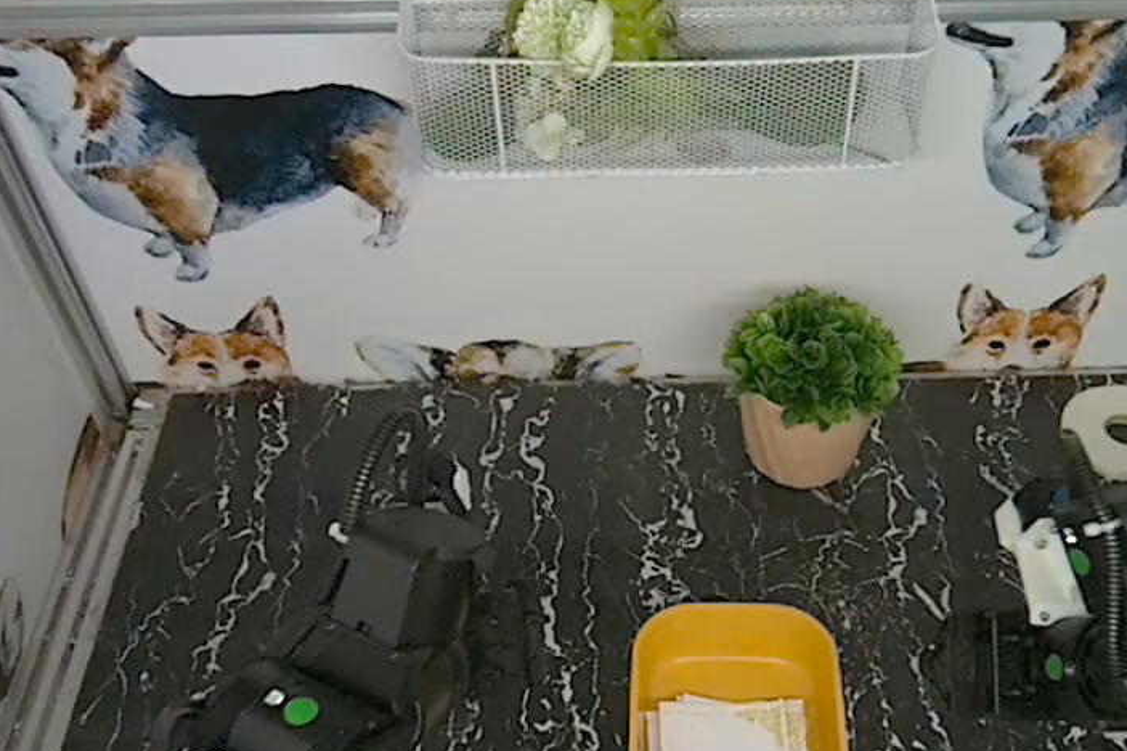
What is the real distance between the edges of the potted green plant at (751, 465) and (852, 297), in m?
0.181
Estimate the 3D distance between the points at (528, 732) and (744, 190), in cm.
52.8
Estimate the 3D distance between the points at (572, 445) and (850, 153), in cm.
41.1
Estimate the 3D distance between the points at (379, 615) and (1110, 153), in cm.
84.2
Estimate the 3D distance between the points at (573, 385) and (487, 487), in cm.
16.6
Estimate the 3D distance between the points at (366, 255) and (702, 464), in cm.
38.0
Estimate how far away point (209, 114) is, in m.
1.034
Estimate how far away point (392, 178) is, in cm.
108.8
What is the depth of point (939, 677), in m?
0.762
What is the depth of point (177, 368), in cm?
125.3
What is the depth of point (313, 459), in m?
1.184
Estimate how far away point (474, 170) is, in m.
0.926
